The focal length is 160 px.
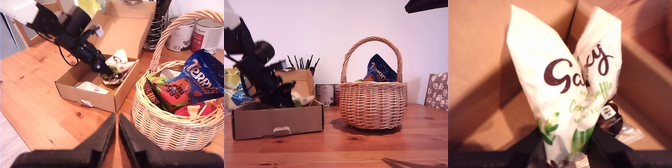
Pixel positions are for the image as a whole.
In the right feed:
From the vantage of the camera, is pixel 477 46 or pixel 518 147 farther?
pixel 477 46

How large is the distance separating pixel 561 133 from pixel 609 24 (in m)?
0.09

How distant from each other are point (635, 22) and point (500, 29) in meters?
0.19

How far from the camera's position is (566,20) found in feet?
0.47

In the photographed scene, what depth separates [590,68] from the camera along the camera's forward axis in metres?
0.11

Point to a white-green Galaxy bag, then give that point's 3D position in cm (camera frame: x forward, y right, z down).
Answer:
(563, 91), at (9.5, 0.1, 0.3)

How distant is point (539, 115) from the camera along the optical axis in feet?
0.30

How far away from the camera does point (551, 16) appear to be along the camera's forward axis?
13.2 cm

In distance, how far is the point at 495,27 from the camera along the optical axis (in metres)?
0.11

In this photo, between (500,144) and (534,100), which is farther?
(500,144)

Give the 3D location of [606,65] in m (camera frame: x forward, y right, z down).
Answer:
(0.107, 0.030, -0.014)

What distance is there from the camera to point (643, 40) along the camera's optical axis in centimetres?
21.8

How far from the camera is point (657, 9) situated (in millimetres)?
242

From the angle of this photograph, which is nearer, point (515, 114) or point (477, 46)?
point (477, 46)

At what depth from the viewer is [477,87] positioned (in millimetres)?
111

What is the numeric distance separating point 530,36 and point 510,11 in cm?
3.1

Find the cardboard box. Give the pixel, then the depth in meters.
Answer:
[480,115], 0.138 meters

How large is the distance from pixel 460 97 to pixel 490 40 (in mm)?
43

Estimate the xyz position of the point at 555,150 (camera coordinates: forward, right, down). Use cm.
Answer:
(8.9, -0.4, 3.6)
